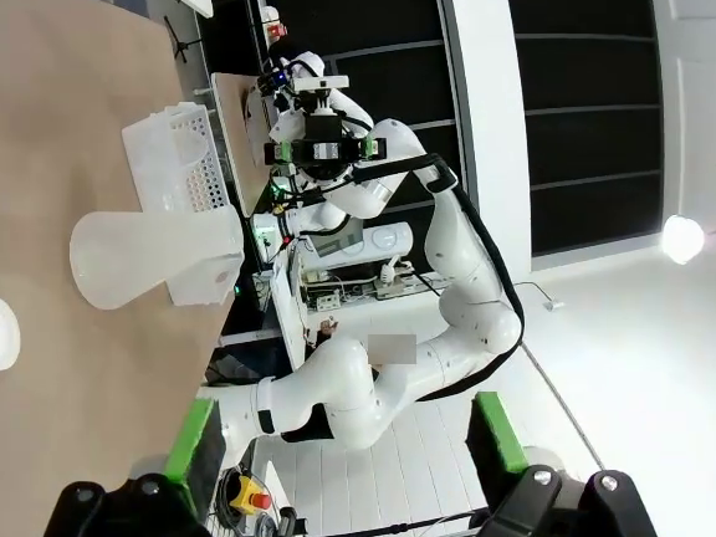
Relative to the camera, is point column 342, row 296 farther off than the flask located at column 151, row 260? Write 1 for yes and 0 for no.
1
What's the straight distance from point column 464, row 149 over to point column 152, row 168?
Looks like 4.37 meters.
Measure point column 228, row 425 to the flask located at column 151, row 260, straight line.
My estimate is 0.54 meters.
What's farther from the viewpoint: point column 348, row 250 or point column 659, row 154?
It would be point column 659, row 154.
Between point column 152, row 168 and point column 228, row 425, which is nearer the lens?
Point column 152, row 168.
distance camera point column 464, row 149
It's roughly 4.53 meters from the lens.
